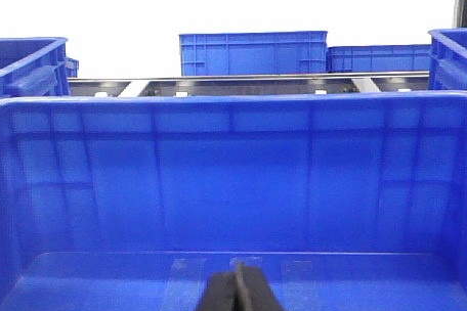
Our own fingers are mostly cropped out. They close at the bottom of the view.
1. How far does the TCP still need to travel forward to reach the level of the blue box at pixel column 69, row 223, in mm? Digits only.
337
2. Which way to the blue box at pixel column 69, row 223 from the tool tip, left or right?
left
